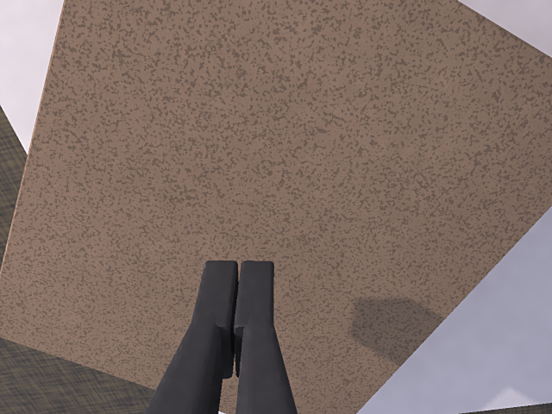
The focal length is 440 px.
The estimated depth of the box near (279, 169) from the camera is 14.0 centimeters.
The estimated depth of the surface at (41, 314) from the camera is 17.4 centimeters.
The estimated depth of the surface at (515, 83) from the camera is 12.5 centimeters.
The estimated depth of the surface at (245, 120) from the camera is 13.3 centimeters.
The estimated depth of the surface at (489, 106) from the camera is 12.8 centimeters.
The estimated depth of the surface at (123, 361) from the camera is 18.6 centimeters.
From the viewpoint of this photo, the surface at (520, 268) is 19.6 centimeters away.
The surface at (489, 106) and the box near (279, 169) are 6.5 centimeters apart.
